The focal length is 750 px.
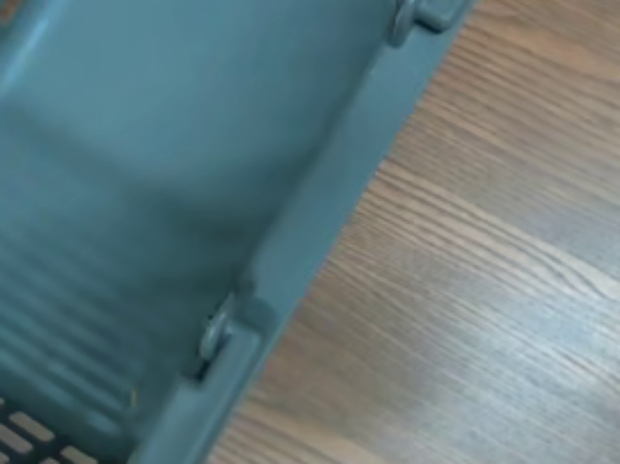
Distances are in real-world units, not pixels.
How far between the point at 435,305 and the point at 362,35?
0.564 ft

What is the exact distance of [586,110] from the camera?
1.485 ft

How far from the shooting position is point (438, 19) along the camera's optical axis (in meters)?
0.188

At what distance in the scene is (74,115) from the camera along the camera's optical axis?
1.549 feet

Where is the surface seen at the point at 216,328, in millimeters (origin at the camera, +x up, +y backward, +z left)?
(-23, -183, 22)

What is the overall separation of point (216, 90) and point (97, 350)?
0.174 metres

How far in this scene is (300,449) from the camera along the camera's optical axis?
45.1 cm

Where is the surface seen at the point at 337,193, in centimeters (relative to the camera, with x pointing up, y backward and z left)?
(1.0, -19.2, -0.7)

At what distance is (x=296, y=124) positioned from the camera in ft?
1.496

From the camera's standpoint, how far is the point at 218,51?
0.466 meters

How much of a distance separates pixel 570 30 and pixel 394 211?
0.529 feet

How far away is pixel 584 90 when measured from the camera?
454 millimetres

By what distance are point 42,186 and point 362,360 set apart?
22.6cm

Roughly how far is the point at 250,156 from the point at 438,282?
0.138m

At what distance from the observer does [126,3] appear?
47.5 centimetres

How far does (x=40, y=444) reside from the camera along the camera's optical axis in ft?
1.395

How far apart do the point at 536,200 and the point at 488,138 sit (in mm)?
48

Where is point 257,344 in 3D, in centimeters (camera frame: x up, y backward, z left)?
(-2.7, -18.4, 1.3)
